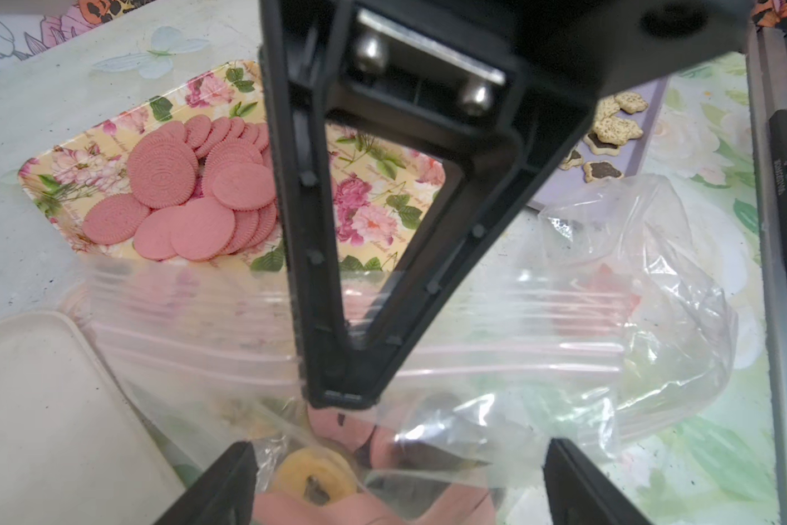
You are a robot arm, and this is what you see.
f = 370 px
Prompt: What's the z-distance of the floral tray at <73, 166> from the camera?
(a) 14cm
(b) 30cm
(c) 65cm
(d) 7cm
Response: (b)

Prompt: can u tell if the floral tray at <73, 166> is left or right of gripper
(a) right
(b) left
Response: (b)

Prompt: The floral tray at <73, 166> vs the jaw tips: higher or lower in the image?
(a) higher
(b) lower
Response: (a)

